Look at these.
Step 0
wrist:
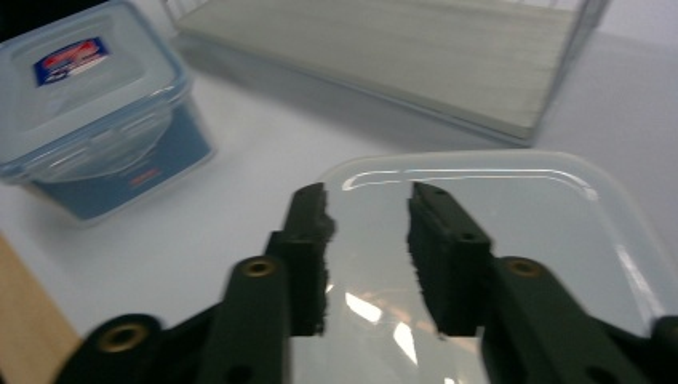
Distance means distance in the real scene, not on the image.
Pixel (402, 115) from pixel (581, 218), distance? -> 5.3 inches
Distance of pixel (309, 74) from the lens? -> 12.1 inches
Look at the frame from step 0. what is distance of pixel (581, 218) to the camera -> 7.6 inches
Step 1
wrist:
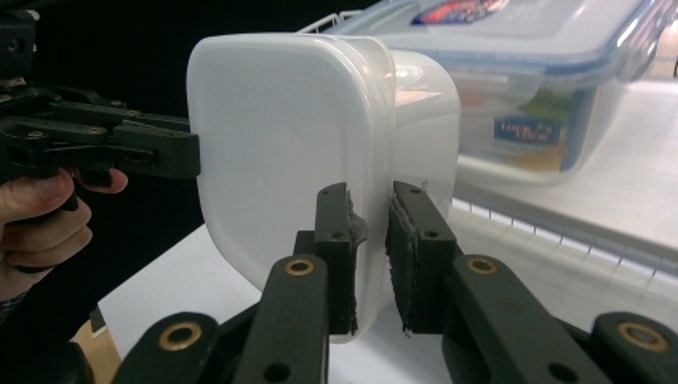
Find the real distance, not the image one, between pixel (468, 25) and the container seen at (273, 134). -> 5.2 inches
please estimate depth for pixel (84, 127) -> 6.6 inches
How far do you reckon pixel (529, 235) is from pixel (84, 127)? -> 15.9 inches
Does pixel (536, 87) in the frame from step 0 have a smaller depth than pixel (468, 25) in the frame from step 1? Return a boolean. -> false
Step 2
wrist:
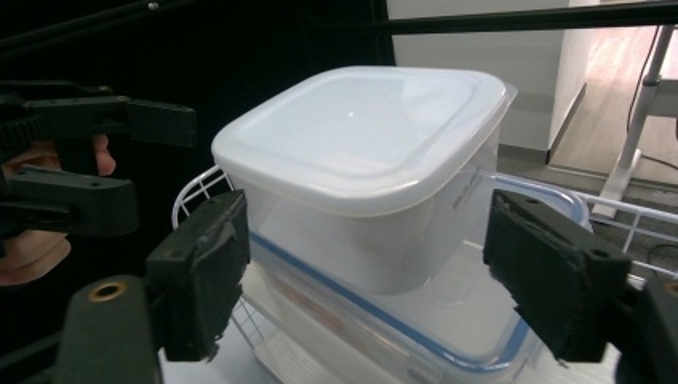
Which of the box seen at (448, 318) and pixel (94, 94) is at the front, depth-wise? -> the box seen at (448, 318)
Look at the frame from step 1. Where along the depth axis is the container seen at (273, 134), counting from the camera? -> 5.8 inches
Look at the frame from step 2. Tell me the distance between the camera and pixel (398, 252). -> 5.1 inches
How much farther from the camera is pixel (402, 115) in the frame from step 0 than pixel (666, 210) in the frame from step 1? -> 4.4 inches
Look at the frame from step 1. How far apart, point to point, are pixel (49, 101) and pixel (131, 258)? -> 43.2 inches
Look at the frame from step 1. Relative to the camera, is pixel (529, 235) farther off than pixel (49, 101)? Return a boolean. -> true
